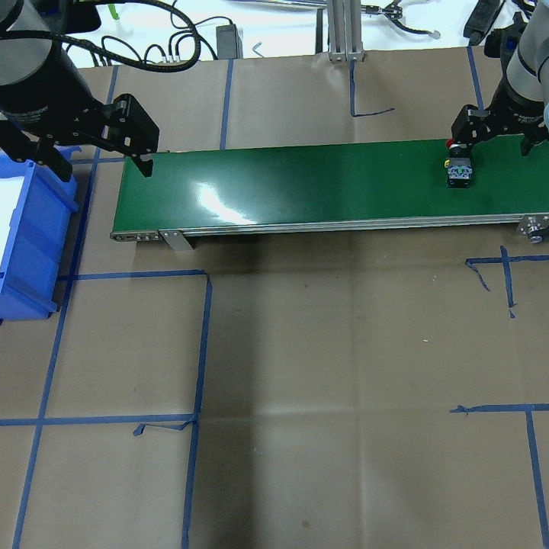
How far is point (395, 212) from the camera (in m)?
0.841
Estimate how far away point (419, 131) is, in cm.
98.8
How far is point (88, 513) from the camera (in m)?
0.749
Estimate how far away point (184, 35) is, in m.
1.198
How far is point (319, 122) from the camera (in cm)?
101.0
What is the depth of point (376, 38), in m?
1.207
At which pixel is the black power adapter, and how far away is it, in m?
(229, 43), 1.210 m
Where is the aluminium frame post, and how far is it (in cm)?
(345, 27), 99.5 cm
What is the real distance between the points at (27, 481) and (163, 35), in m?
0.964
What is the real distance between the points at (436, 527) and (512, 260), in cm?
42.4
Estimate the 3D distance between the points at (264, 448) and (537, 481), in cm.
38.7
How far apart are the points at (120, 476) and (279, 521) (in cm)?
24.2
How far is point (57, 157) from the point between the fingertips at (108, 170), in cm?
5.1
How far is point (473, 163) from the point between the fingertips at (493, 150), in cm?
5.2
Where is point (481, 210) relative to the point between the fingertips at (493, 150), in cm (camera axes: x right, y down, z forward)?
-1.4, 8.9, 2.0
